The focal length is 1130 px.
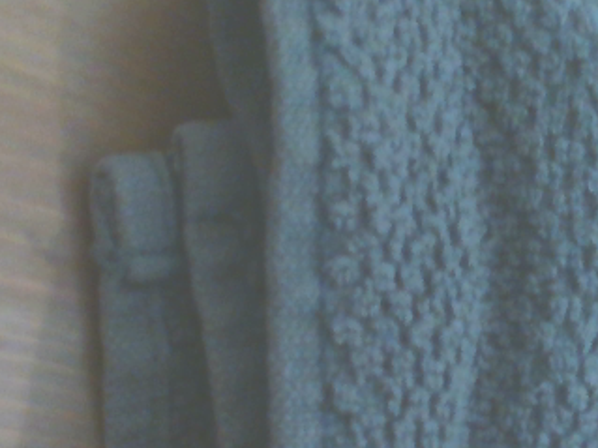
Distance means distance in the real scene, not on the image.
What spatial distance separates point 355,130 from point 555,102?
3.7 cm

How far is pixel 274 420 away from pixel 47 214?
0.038 metres

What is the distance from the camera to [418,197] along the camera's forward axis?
15.0 cm

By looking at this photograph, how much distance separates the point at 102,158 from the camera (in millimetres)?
145

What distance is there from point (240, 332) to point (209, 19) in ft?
0.142

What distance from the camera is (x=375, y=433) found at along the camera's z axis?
136 millimetres

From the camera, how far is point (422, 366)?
0.143m

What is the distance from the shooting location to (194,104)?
15.8cm

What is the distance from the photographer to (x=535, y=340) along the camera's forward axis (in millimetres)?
158

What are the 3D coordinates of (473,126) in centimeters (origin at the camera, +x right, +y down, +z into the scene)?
(2.4, -1.3, 15.9)

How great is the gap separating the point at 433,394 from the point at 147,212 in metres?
0.043

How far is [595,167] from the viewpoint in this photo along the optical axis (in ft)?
0.539

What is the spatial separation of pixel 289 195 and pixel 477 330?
35mm

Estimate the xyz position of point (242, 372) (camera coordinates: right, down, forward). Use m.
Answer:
(-0.007, 0.018, 0.138)

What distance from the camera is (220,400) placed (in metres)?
0.137

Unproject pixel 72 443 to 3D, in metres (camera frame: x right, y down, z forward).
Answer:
(-0.028, 0.027, 0.139)

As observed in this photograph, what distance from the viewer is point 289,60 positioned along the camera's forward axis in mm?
140
